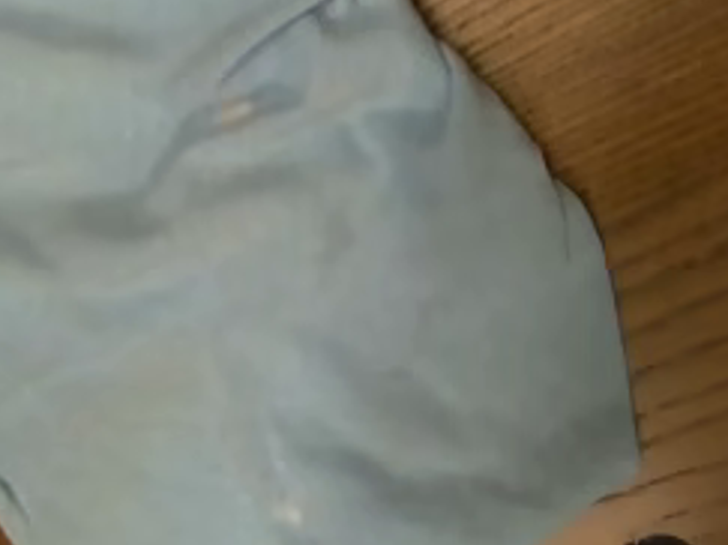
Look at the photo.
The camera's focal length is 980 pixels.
**What depth does the camera see the spot at pixel column 561, row 447 at?**
10.9 in.

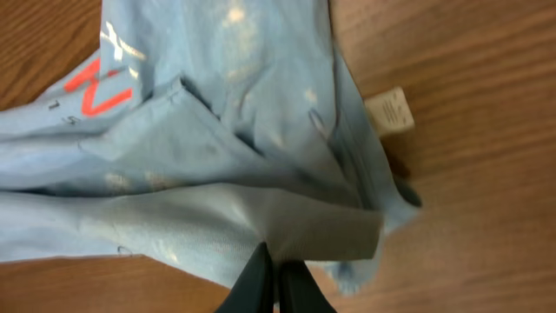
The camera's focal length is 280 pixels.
**What depth does the camera see the spot at pixel column 175, row 127 at?**
8.3 in.

